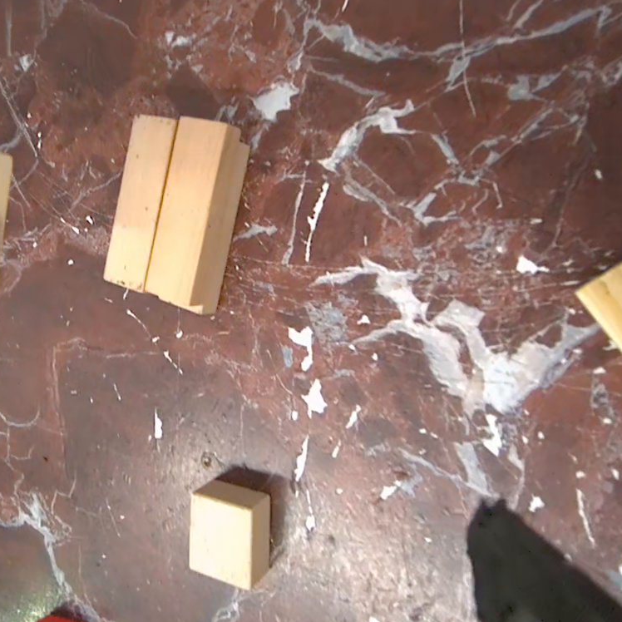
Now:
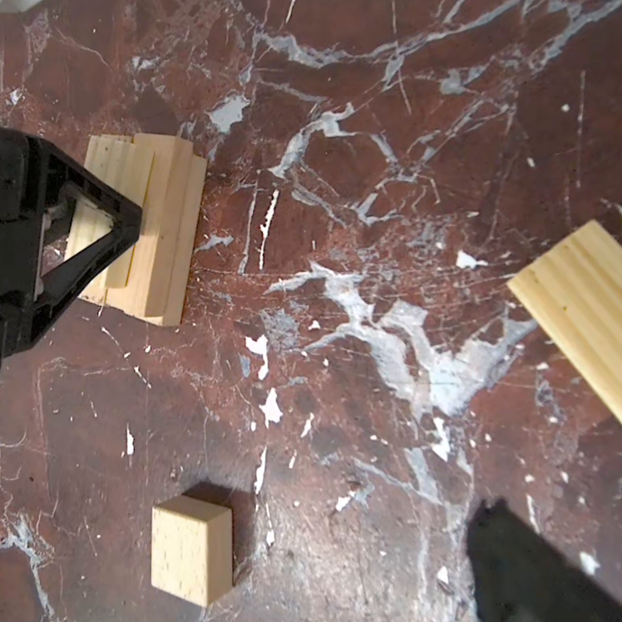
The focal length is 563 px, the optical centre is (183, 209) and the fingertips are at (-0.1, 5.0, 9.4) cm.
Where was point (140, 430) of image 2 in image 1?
[170, 414]
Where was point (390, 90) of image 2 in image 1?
[454, 91]
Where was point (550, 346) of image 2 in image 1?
[608, 352]
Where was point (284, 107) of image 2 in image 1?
[337, 99]
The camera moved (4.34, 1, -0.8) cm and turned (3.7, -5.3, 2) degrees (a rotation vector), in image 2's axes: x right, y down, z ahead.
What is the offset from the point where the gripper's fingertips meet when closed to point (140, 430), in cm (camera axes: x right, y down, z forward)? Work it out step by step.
Same point in image 1: (170, 414)
Lens distortion: small
Without the rotation = (170, 414) rotated by (-3.7, 5.3, -2) degrees = (231, 456)
Shift in x = 231 − 140 = 91 px
Pixels from centre = 231 − 183 = 48 px
Depth = (focal length × move right − pixels from centre × move ahead) / shift = (563 × 4.34 − 48 × (-0.8)) / 91 = (2443.42 − (-38.4)) / 91 = 2481.82 / 91 = 27.3 cm
Right of the camera ≈ -2.0 cm
Down from the camera ≈ 10.0 cm
Offset = (right, down, depth) − fingertips = (-2.0, 10.0, 27.3) − (-0.1, 5.0, 9.4) = (-1.9, 5.0, 17.9) cm
Between the fingers? no
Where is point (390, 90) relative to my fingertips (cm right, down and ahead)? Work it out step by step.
Same point in image 1: (454, 91)
Lens distortion: small
Without the rotation = (454, 91) rotated by (-3.7, 5.3, -2) degrees = (514, 113)
Shift in x = 514 − 390 = 124 px
Pixels from centre = 514 − 183 = 331 px
Depth = (focal length × move right − pixels from centre × move ahead) / shift = (563 × 4.34 − 331 × (-0.8)) / 124 = (2443.42 − (-264.8)) / 124 = 2708.22 / 124 = 21.8 cm
Right of the camera ≈ 8.1 cm
Down from the camera ≈ -4.3 cm
Offset = (right, down, depth) − fingertips = (8.1, -4.3, 21.8) − (-0.1, 5.0, 9.4) = (8.2, -9.3, 12.4) cm
Between the fingers? no
